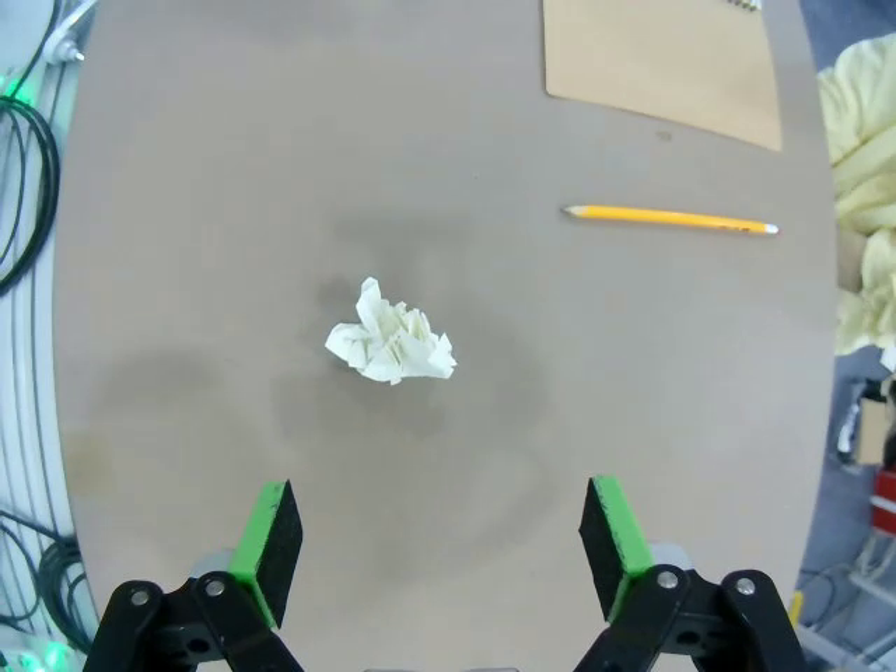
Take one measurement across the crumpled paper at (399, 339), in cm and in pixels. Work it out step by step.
Physical size ~ 4.5 cm
Edges: (371, 380), (419, 311)
Apparent size = sqrt((419 - 371)**2 + (380 - 311)**2) = 84 px
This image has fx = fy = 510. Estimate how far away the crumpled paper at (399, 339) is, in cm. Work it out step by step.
Depth = focal length * physical size / apparent size = 510 * 4.5 / 84 = 27.3 cm
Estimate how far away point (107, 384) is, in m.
0.267
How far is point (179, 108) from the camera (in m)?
0.260
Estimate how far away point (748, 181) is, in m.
0.321
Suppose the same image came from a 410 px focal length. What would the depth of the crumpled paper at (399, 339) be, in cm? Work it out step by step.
Depth = focal length * physical size / apparent size = 410 * 4.5 / 84 = 22.0 cm
